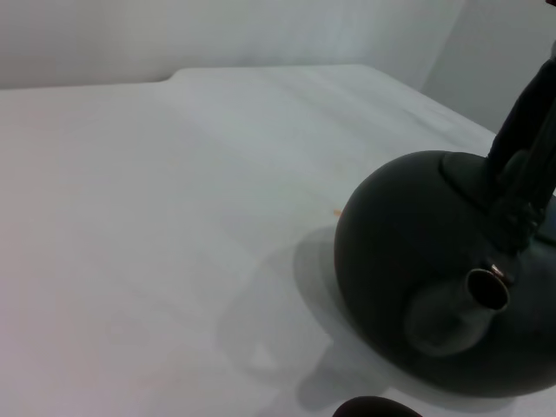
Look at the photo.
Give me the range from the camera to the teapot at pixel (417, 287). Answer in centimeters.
21.2 centimeters
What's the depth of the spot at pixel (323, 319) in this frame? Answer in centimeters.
26.5 centimeters
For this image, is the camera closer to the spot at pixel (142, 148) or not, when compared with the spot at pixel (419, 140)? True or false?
True
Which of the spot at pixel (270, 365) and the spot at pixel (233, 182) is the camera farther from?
The spot at pixel (233, 182)
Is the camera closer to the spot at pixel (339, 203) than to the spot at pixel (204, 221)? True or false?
False
